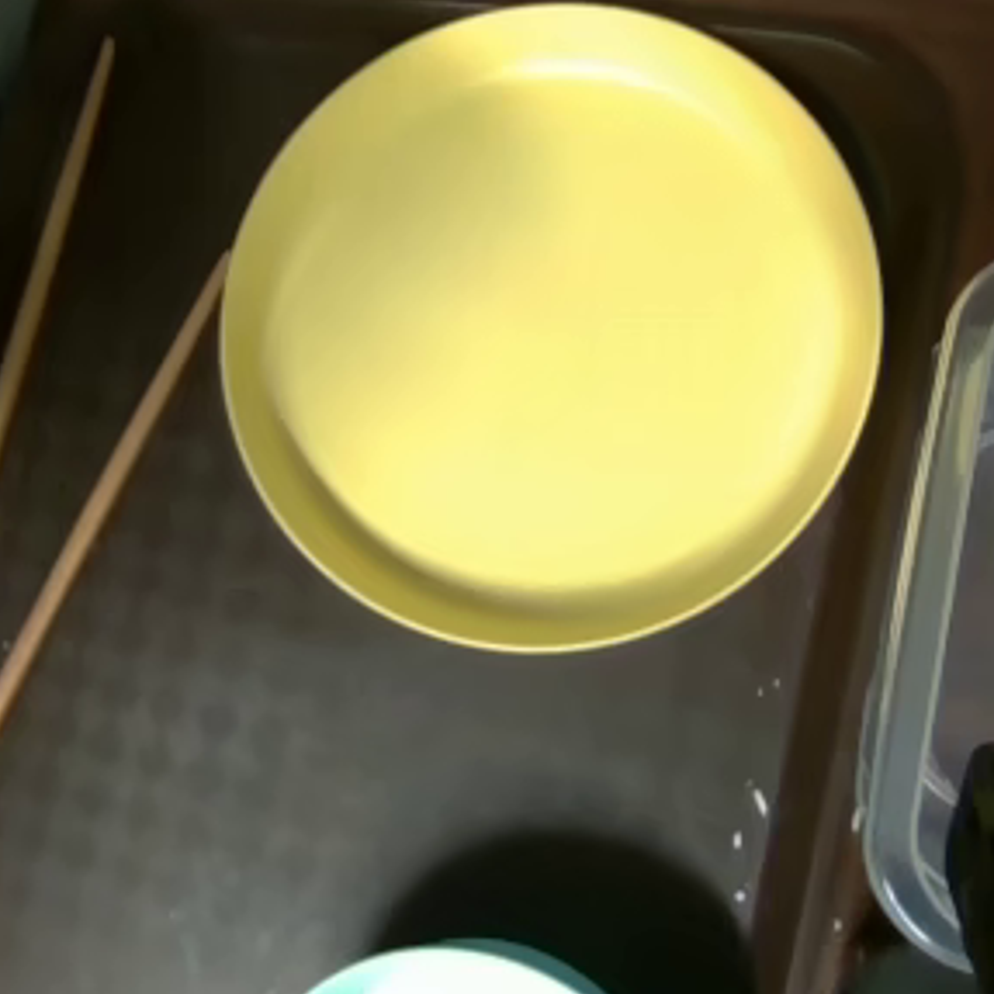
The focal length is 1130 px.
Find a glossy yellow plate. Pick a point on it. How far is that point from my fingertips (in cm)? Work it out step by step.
Where the fingertips would meet: at (379, 842), depth: about 9.5 cm
Glossy yellow plate: at (555, 306), depth: about 33.5 cm
Ahead = object depth - fingertip depth = 33.5 - 9.5 = 24.0 cm
Right of the fingertips: about 5.2 cm
Down from the fingertips: about -7.1 cm
Total distance = sqrt(ahead^2 + right^2 + down^2) = sqrt(24.0^2 + 5.2^2 + (-7.1)^2) = 25.6 cm
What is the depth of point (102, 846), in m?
0.353
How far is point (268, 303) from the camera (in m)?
0.356
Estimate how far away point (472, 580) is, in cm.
33.0
